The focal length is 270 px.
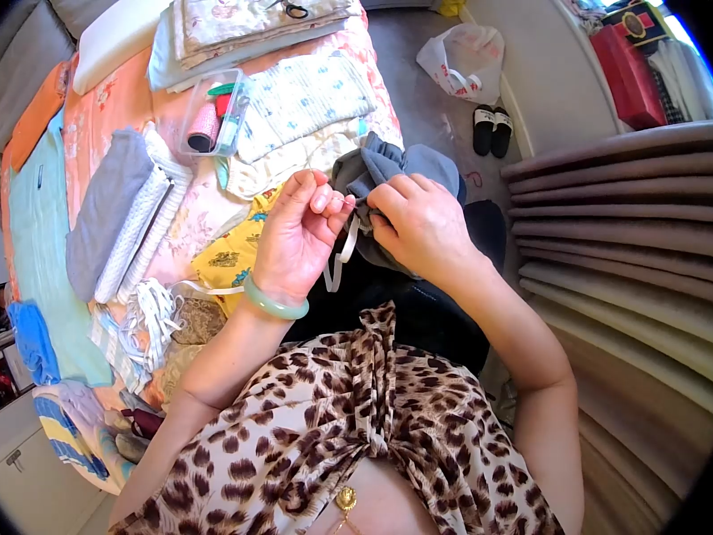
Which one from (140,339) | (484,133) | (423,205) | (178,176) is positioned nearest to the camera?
(423,205)

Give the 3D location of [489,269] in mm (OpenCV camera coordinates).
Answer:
(140, 2, 266)

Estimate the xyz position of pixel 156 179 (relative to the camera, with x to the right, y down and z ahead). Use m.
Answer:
(-0.344, -0.154, 0.363)

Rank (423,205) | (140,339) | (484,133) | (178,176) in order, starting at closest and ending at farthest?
(423,205)
(178,176)
(140,339)
(484,133)

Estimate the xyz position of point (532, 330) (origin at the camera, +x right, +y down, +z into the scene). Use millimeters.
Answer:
(199, 70, 255)

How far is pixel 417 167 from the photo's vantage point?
1.446 ft

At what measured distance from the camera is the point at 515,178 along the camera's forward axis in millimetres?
961

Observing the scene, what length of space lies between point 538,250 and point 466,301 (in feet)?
2.947

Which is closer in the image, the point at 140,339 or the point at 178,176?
the point at 178,176

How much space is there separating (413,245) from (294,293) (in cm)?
12.5

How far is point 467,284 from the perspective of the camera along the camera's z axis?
0.261 metres

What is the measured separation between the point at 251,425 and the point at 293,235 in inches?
6.96

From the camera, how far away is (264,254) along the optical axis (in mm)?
252

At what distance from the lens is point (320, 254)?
281mm

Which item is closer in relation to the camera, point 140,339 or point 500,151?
point 140,339

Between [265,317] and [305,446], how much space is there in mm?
137

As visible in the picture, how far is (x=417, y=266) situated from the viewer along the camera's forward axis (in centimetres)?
27.2

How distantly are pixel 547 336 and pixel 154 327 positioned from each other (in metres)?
0.634

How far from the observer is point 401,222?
0.253 meters

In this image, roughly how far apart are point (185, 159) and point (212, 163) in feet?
0.232

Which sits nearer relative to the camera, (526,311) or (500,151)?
(526,311)

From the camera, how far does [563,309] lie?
2.434 ft

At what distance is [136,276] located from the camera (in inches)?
17.09
